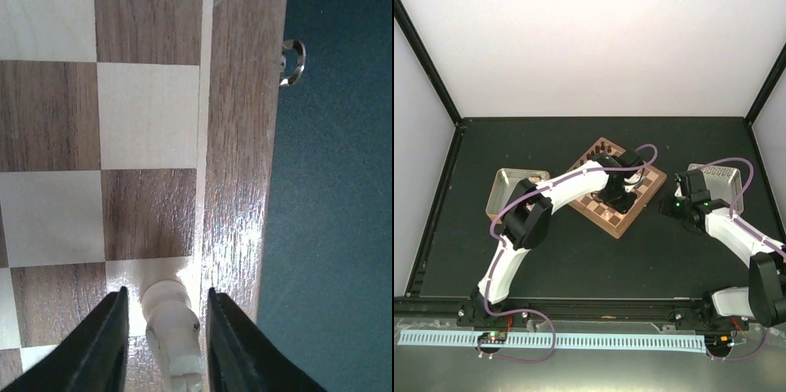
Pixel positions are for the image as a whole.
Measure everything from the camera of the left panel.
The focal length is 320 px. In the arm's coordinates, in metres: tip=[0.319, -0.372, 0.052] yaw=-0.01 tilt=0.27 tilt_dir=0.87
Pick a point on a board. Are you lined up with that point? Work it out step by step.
Board: at (239, 163)
Where the gripper would land: (168, 308)
Gap right in the picture ≈ 0.026 m
Gap up in the picture ≈ 0.041 m
Picture right, in the arm's axes = (cos(yaw), sin(yaw)) = (cos(-0.01), sin(-0.01)) = (1.000, -0.010)
Picture up, in the arm's axes = (-sin(yaw), cos(yaw)) = (0.010, 1.000)
Move = gap right × picture right + gap up × picture up = 0.026 × (1.000, -0.010) + 0.041 × (0.010, 1.000) = (0.026, 0.041) m
New position = tip + move = (0.319, -0.372) + (0.026, 0.041) = (0.345, -0.331) m
Distance to move = √(0.026² + 0.041²) = 0.049 m
Lined up (within 0.02 m)? 0.049 ≥ 0.02, so no
